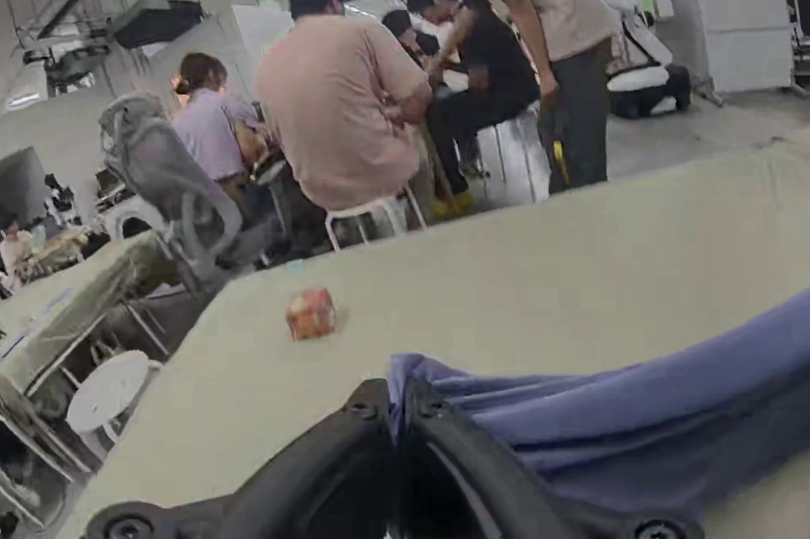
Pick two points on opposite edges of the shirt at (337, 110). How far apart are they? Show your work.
True span ≈ 52.8 cm
Edges: (279, 140), (421, 68)
Span in the image = sqrt((421 - 279)^2 + (140 - 68)^2) = 159 px
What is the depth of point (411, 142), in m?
1.254
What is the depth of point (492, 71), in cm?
155.3
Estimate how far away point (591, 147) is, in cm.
109.6
